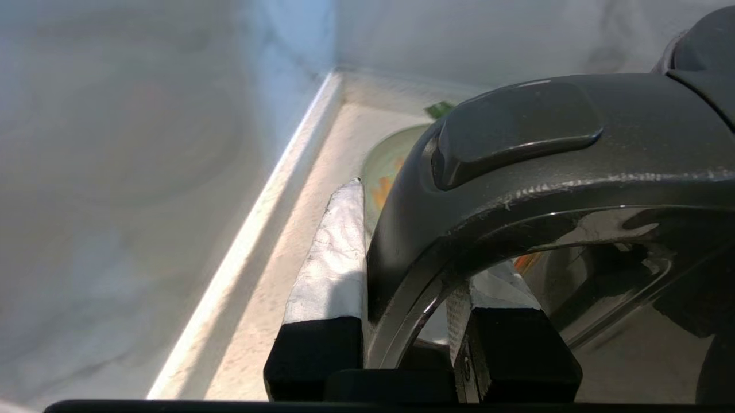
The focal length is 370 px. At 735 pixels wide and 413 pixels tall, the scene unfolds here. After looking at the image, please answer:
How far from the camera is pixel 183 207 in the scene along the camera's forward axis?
8.35 inches

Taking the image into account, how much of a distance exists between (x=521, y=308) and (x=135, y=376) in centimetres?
20.8

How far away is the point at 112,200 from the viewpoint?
15.9 cm

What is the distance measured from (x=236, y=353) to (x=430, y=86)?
13.90 inches

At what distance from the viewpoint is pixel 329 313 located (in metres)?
0.08

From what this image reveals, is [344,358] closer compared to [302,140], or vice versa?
[344,358]

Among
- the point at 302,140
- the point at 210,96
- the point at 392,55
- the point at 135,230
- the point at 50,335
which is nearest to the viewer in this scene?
the point at 50,335

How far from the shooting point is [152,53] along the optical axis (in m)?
0.16

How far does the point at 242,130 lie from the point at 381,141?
17.0 centimetres

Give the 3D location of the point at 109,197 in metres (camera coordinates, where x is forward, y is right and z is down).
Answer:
(0.157, -0.110, -0.007)

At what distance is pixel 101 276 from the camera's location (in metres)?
0.16

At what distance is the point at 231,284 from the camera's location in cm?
26.9

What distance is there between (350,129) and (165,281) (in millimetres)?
294

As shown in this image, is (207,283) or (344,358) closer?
(344,358)

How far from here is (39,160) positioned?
12.4 cm

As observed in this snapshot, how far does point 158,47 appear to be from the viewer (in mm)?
167

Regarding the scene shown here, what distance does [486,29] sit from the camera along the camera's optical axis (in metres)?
0.39

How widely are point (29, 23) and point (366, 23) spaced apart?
13.98 inches

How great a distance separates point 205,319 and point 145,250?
0.08 m

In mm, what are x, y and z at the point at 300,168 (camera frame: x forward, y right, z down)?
(362, -66, -43)

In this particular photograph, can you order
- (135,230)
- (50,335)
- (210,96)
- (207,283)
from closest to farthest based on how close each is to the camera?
(50,335) → (135,230) → (210,96) → (207,283)

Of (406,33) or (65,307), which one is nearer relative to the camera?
(65,307)

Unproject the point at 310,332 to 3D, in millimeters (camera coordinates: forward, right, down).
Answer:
(78, -12, 25)
